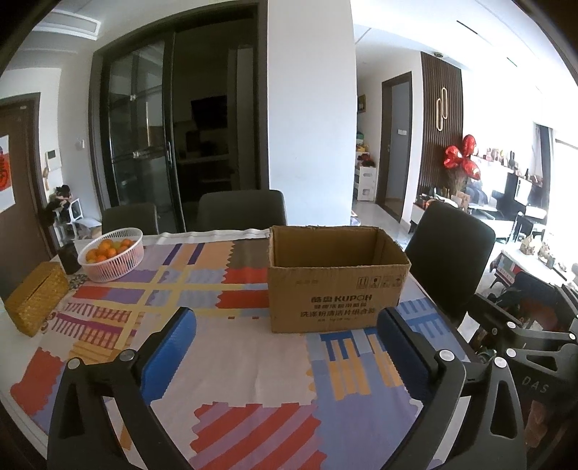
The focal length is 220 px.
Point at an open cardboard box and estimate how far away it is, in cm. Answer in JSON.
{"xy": [336, 289], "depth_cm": 33.4}
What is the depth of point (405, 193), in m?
2.549
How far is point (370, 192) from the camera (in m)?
3.569
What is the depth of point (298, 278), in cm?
32.3
